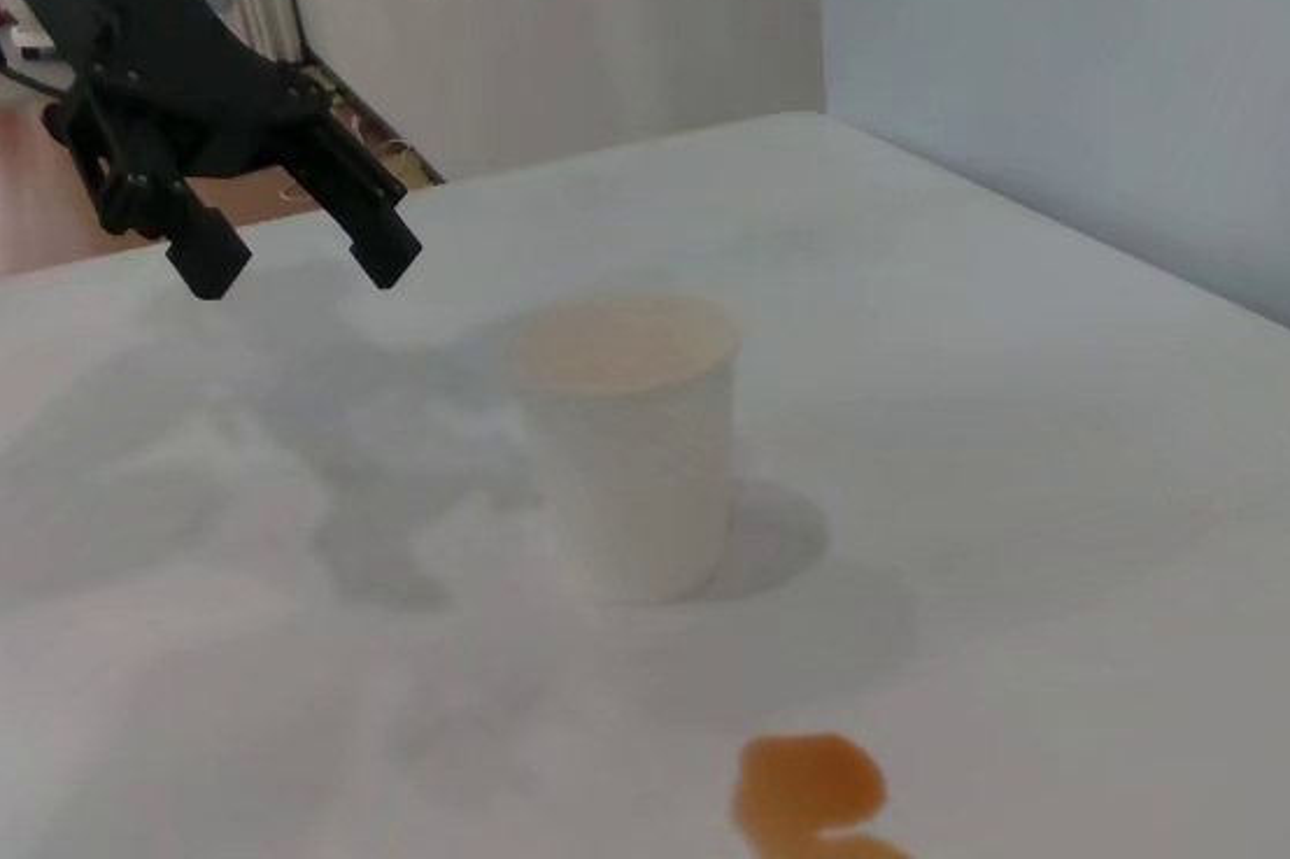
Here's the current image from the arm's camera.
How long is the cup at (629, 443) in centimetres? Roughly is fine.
approx. 10 cm
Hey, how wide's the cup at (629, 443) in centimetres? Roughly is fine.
approx. 6 cm
